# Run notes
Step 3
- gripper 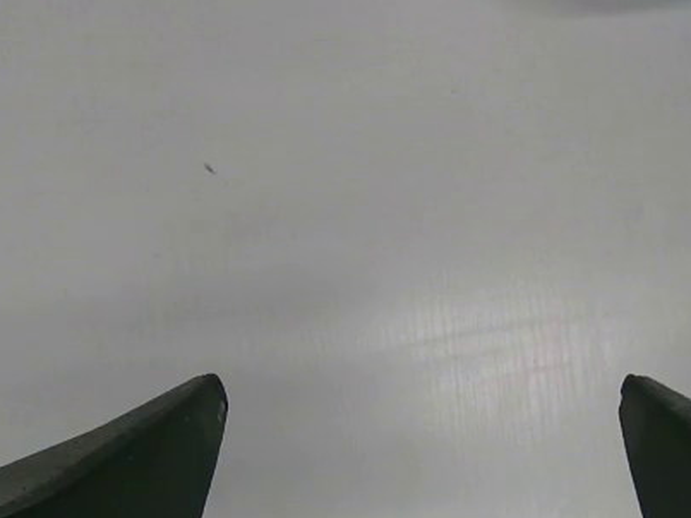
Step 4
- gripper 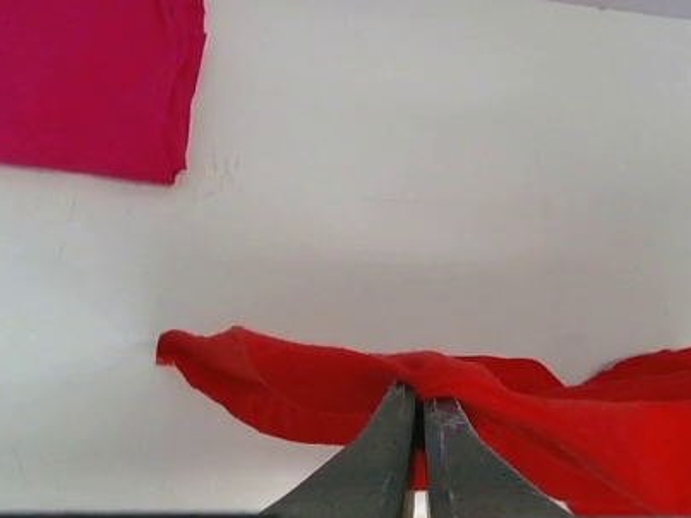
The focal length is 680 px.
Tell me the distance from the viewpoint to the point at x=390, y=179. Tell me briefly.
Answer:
Maybe 664 mm.
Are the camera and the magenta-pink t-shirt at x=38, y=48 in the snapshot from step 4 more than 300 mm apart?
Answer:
yes
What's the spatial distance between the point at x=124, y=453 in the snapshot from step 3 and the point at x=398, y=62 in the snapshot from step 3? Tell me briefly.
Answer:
Straight line: 300 mm.
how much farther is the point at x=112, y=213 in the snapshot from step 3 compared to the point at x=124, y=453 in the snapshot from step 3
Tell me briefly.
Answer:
252 mm.
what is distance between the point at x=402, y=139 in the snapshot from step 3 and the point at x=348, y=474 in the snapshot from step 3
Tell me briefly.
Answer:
175 mm or so.
